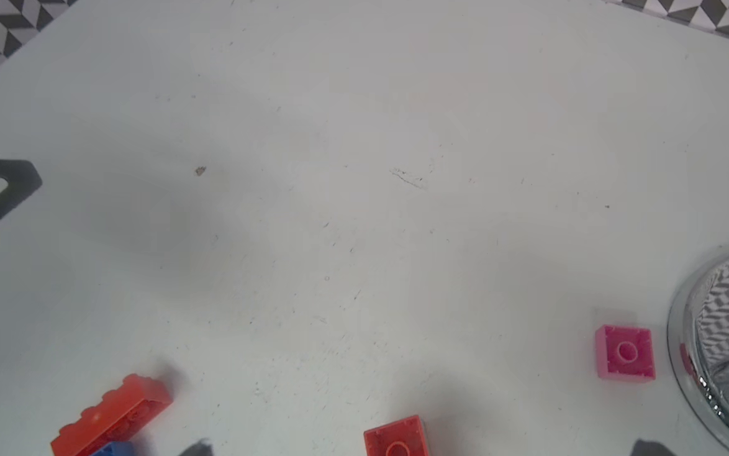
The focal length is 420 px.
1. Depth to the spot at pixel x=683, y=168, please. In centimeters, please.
33.1 cm.
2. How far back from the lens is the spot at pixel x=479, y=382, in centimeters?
29.3 cm from the camera.
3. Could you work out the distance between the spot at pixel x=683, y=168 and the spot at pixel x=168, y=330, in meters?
About 0.445 m, straight-line.
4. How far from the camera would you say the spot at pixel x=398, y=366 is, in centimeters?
30.7 cm, roughly.
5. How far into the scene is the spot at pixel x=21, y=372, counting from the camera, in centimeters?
About 35.7 cm from the camera.
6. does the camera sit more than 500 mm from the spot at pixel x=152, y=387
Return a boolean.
false
